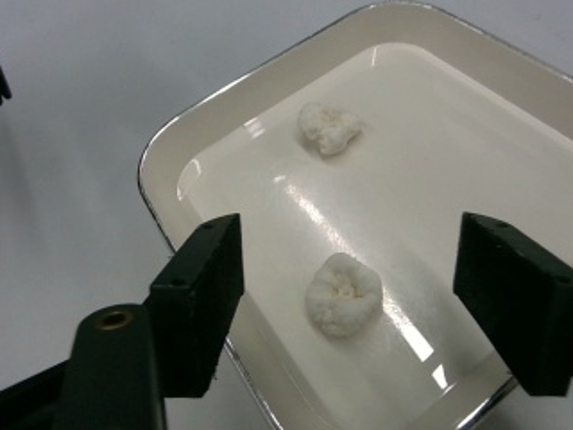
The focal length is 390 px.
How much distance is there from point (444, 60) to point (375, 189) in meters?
0.077

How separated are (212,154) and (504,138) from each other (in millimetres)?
122

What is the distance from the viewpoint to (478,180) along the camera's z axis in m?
0.138

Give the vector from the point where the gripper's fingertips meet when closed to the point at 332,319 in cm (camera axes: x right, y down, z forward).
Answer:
(-0.4, 2.5, 0.5)

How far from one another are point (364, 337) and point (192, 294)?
0.236 ft

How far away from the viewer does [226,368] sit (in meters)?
0.127

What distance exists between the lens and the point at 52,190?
0.190m

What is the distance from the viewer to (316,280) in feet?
0.408

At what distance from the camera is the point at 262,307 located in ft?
0.437

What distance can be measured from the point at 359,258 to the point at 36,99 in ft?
0.692

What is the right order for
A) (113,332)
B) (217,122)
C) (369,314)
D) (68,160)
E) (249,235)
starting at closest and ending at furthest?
(113,332) < (369,314) < (249,235) < (217,122) < (68,160)

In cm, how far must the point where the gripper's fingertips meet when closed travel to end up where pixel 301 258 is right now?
3.1

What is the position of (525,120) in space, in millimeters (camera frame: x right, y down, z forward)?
(95, -38, 147)

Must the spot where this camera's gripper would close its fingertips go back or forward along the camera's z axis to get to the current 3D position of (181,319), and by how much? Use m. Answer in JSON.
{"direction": "back", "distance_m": 0.046}

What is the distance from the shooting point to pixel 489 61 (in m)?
0.155

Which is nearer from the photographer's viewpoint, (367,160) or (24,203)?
(367,160)

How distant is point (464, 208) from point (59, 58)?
0.830 ft

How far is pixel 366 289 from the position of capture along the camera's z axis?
116mm

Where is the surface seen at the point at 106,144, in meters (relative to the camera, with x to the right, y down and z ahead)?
(-0.088, -0.035, 0.199)

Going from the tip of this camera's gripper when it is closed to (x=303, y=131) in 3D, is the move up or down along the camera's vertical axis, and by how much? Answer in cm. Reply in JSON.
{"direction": "up", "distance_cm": 4.0}

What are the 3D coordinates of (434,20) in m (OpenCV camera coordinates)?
(0.067, -0.087, 0.169)

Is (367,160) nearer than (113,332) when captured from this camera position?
No

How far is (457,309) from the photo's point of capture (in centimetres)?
11.7

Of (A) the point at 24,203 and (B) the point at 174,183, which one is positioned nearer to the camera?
(B) the point at 174,183

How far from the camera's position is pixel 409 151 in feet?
0.500

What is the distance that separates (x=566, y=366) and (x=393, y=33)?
167 mm

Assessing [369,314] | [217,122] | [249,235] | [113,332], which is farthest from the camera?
[217,122]
